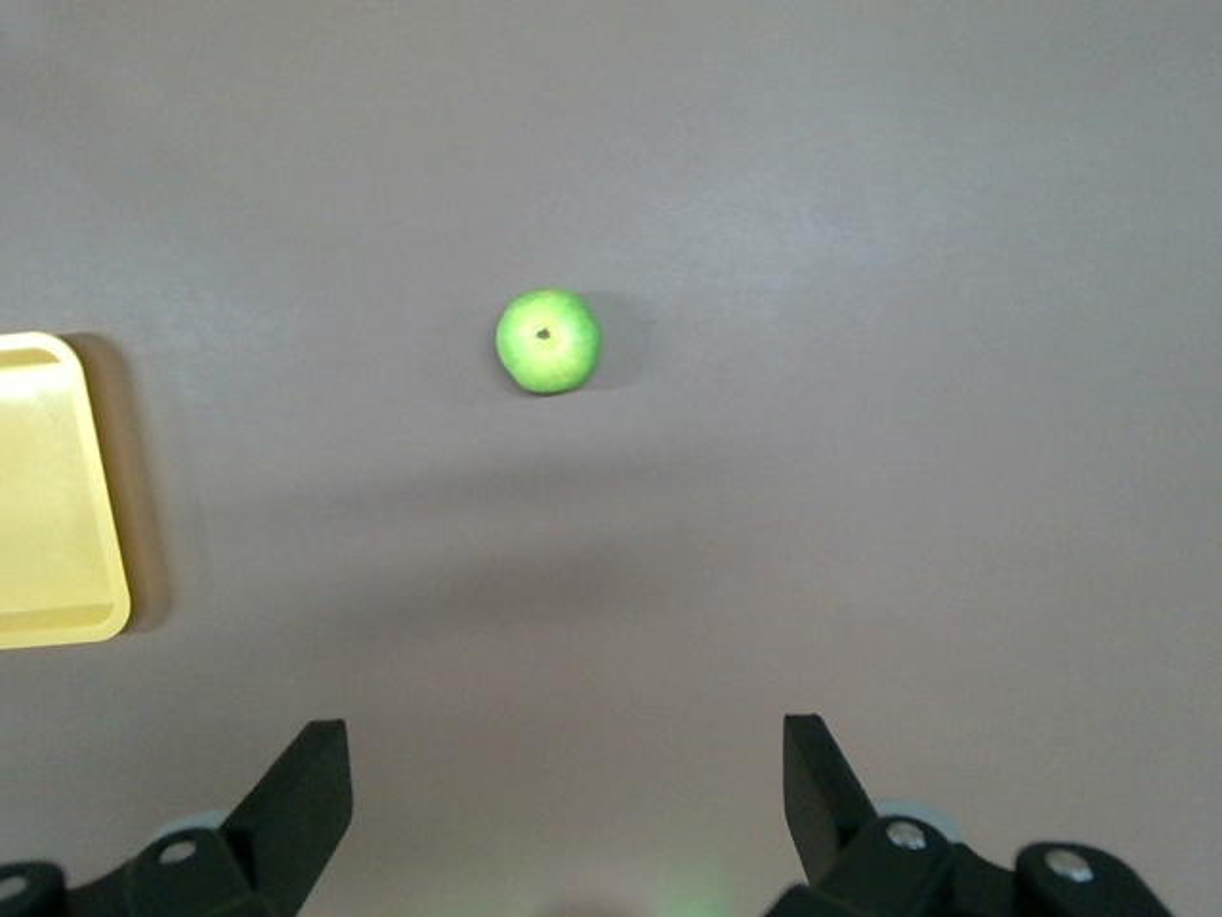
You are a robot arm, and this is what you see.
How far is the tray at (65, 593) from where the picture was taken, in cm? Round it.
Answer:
66 cm
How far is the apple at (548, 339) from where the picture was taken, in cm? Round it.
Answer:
53 cm
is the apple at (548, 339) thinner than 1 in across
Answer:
No
